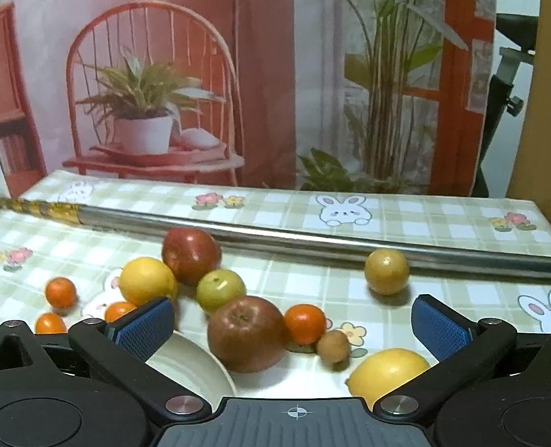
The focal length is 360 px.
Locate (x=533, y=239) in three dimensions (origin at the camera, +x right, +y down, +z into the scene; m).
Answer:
(0.356, 0.024, 0.417)

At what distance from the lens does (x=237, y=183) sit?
0.794m

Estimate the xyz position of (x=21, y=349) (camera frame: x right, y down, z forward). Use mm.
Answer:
(-65, 32, 73)

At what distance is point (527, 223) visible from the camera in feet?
1.476

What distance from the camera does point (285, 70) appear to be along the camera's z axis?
2.123 feet

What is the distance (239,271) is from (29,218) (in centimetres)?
39.6

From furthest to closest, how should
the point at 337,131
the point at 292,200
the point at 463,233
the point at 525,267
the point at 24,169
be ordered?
the point at 24,169
the point at 337,131
the point at 292,200
the point at 463,233
the point at 525,267

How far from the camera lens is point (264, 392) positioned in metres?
0.277

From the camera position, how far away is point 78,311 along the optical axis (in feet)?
1.156

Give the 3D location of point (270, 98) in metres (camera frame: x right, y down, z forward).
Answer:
(-0.012, -0.242, 0.684)

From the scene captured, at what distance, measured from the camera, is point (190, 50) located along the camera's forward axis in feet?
2.096

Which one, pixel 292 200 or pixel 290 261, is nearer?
pixel 290 261

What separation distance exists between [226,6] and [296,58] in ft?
0.543

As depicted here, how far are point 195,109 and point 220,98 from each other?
0.059 m

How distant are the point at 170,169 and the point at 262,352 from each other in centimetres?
60.1

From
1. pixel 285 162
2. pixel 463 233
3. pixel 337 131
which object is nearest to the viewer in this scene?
pixel 463 233

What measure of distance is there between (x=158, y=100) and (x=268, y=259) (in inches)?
18.52

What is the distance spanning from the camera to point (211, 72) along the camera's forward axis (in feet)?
2.178

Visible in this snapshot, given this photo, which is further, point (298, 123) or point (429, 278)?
point (298, 123)

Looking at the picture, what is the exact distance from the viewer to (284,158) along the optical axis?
2.464 ft

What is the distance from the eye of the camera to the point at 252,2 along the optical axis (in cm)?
57.8

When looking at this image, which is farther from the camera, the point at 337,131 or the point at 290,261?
the point at 337,131

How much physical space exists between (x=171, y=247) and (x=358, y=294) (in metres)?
0.199
